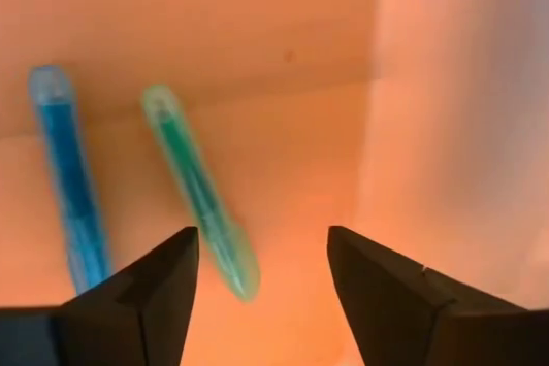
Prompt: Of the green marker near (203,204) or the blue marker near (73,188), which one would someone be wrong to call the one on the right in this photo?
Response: the blue marker

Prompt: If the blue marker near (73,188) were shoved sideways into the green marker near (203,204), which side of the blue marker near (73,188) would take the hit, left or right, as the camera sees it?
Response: right

